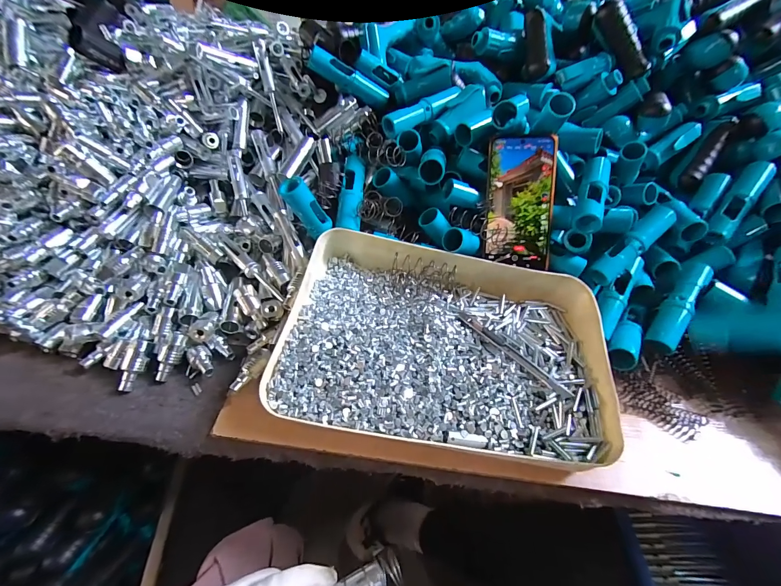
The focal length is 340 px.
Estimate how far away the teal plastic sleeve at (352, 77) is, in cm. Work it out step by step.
Edges: (308, 55), (386, 104)
Real span across the line of sight: about 13.0 cm
Apparent span = sqrt((386 - 308)^2 + (104 - 55)^2) = 92 px
Depth = focal length * real span / apparent span = 340 * 13.0 / 92 = 48.0 cm
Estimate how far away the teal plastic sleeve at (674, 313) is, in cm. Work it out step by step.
Edges: (702, 262), (656, 352)
Real span across the line of sight: about 11.8 cm
Apparent span = sqrt((702 - 656)^2 + (352 - 262)^2) = 101 px
Depth = focal length * real span / apparent span = 340 * 11.8 / 101 = 39.7 cm
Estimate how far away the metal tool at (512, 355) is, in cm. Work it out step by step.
Edges: (459, 312), (571, 397)
Real span across the line of sight: about 15.2 cm
Apparent span = sqrt((571 - 459)^2 + (397 - 312)^2) = 141 px
Depth = focal length * real span / apparent span = 340 * 15.2 / 141 = 36.7 cm
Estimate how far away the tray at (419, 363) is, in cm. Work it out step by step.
Edges: (265, 367), (622, 441)
Real span across the line of sight: about 38.8 cm
Apparent span = sqrt((622 - 265)^2 + (441 - 367)^2) = 365 px
Depth = focal length * real span / apparent span = 340 * 38.8 / 365 = 36.1 cm
